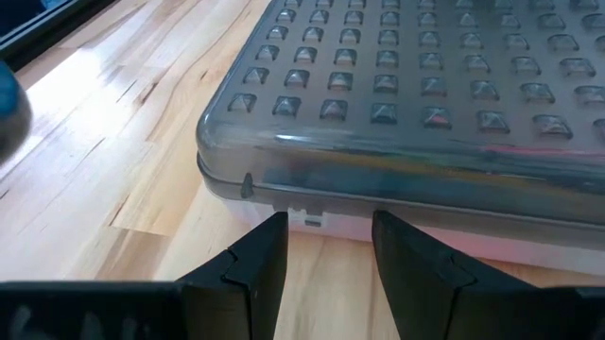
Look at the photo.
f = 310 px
In the camera picture, the jaws need to travel toward the lid by going up.
With respect to the fingers, the lid is located on the right.
